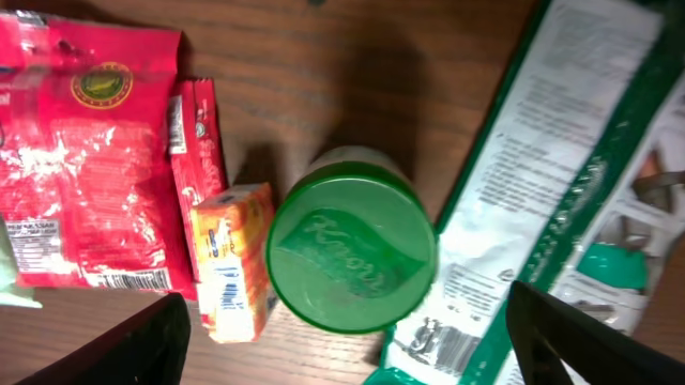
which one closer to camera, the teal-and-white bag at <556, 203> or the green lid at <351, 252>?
green lid
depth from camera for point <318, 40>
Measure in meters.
0.191
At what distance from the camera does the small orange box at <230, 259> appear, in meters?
0.168
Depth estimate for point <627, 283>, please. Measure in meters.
0.192
